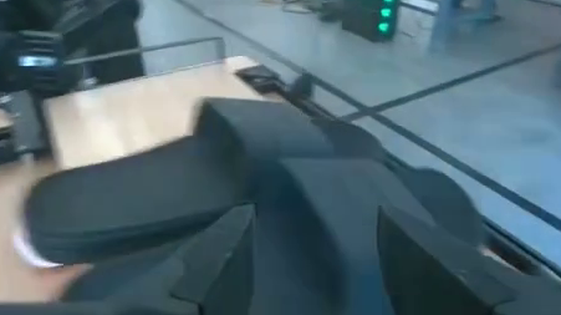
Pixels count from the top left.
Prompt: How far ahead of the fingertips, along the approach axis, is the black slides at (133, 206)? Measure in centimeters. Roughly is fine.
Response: 12

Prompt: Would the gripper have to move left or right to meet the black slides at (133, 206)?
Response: left

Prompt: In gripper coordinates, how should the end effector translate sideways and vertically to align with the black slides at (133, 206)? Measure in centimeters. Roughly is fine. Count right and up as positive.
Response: [-10, -6]

